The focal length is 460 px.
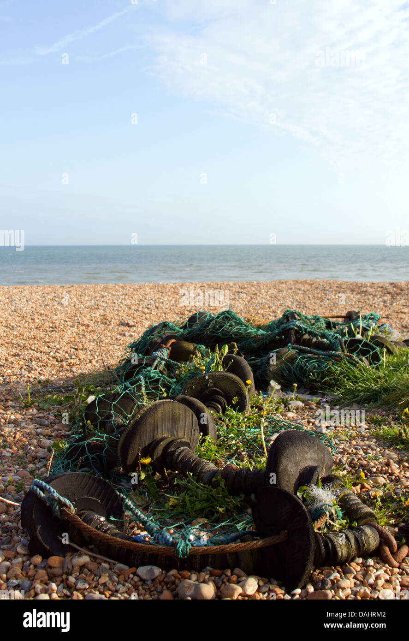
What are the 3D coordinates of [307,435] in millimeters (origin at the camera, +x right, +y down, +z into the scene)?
(587, 654, 2604)

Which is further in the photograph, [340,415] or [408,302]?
[408,302]

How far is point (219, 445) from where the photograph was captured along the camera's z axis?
11.5 feet

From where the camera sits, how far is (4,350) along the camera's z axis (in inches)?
289

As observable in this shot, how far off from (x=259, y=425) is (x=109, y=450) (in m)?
1.39

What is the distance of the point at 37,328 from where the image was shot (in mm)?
9148

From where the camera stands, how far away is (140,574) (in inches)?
86.9

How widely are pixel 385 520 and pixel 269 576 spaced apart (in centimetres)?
84

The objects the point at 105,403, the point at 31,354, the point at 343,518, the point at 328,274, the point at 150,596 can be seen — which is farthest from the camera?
the point at 328,274

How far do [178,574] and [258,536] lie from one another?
437 mm

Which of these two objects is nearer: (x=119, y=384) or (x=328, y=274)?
(x=119, y=384)

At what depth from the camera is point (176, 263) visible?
44.1 metres

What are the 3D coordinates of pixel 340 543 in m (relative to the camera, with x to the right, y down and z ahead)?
(0.66, 1.09, 2.22)

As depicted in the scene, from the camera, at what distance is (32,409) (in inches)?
185

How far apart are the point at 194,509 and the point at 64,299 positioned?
12.0 metres

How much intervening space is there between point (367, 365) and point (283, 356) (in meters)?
0.92

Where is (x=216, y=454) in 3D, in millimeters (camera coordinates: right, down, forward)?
(90, 972, 3309)

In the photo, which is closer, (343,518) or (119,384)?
(343,518)

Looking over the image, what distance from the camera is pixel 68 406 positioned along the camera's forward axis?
4688 millimetres

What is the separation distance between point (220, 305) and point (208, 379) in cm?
990

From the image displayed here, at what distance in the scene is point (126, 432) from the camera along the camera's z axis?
9.21 ft

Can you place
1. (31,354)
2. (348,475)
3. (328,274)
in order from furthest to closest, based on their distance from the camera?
(328,274) → (31,354) → (348,475)
